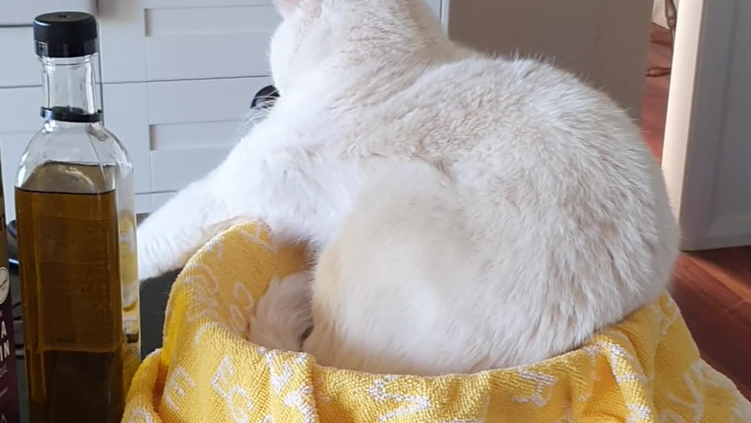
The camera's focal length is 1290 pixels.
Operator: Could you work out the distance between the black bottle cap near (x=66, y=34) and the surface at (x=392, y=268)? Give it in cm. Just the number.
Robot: 27.4
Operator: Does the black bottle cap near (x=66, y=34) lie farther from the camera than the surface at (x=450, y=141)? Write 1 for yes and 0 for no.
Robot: 0
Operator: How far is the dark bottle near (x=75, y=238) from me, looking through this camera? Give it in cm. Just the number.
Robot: 78.8
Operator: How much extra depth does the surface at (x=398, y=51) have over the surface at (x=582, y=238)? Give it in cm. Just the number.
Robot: 19.2
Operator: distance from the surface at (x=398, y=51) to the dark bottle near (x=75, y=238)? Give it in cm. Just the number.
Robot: 36.9
